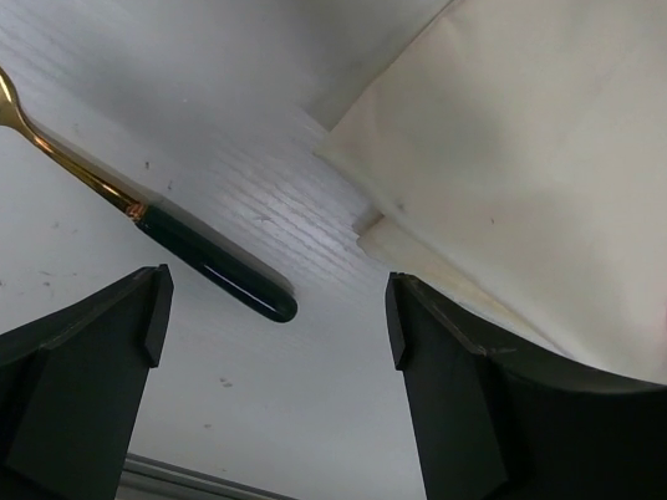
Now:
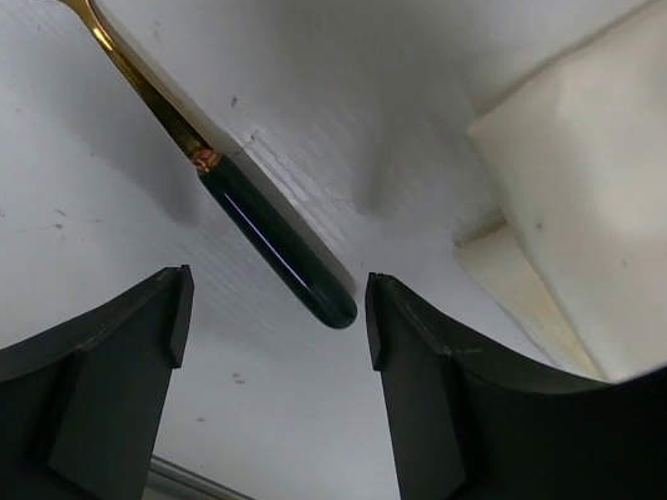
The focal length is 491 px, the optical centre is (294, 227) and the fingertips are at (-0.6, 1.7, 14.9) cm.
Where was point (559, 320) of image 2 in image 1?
[463, 279]
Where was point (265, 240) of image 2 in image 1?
[201, 261]
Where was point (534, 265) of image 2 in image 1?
[415, 238]
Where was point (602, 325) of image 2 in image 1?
[502, 277]
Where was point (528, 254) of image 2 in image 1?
[405, 230]
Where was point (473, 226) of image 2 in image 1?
[366, 217]
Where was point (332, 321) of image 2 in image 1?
[280, 317]
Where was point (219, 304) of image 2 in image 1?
[189, 320]
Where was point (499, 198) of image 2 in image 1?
[363, 192]
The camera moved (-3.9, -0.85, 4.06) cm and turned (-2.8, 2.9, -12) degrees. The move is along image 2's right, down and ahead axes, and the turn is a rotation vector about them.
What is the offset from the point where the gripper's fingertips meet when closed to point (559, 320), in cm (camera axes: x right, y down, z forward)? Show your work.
Same point in image 1: (463, 279)
Lens distortion: small
With the camera's turn undone = (463, 279) rotated by (2.8, -2.9, 12) degrees = (423, 285)
Parallax in x = 423 - 559 = -136 px
Pixels from centre = 423 - 294 = 129 px
Depth = (focal length · move right - pixels from centre · move ahead) / parallax = (491 · (-3.9) - 129 · 4.06) / (-136) = (-1914.9 - 523.74) / (-136) = -2438.64 / (-136) = 17.9 cm
Right of the camera = (x - centre x) · depth / focal length = (559 - 294) · 17.9 / 491 = 9.7 cm
Down from the camera = (y - centre y) · depth / focal length = (320 - 227) · 17.9 / 491 = 3.4 cm
Offset = (right, down, depth) - fingertips = (9.7, 3.4, 17.9) - (-0.6, 1.7, 14.9) = (10.3, 1.7, 3.0) cm
Would the fingertips close on that exact spot? no
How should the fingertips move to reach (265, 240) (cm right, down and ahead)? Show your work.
Same point in image 1: (201, 261)
Lens distortion: small
With the camera's turn undone = (201, 261) rotated by (2.8, -2.9, 12) degrees = (173, 214)
Parallax in x = 173 - 265 = -92 px
Pixels from centre = 173 - 294 = -121 px
Depth = (focal length · move right - pixels from centre · move ahead) / parallax = (491 · (-3.9) - (-121) · 4.06) / (-92) = (-1914.9 - (-491.26)) / (-92) = -1423.64 / (-92) = 15.5 cm
Right of the camera = (x - centre x) · depth / focal length = (265 - 294) · 15.5 / 491 = -0.9 cm
Down from the camera = (y - centre y) · depth / focal length = (240 - 227) · 15.5 / 491 = 0.4 cm
Offset = (right, down, depth) - fingertips = (-0.9, 0.4, 15.5) - (-0.6, 1.7, 14.9) = (-0.3, -1.3, 0.6) cm
Would the fingertips close on that exact spot? maybe
